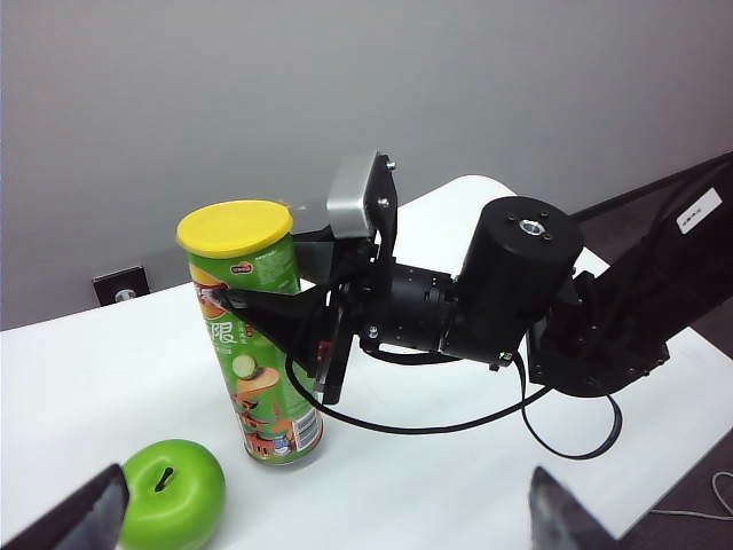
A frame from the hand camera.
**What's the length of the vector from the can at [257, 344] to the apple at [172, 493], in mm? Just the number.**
119

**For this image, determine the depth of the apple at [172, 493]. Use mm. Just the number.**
354

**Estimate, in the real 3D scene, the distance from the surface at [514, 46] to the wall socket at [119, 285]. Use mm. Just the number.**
893

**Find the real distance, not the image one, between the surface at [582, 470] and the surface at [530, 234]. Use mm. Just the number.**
277

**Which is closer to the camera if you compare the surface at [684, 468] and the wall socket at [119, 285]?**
surface at [684, 468]

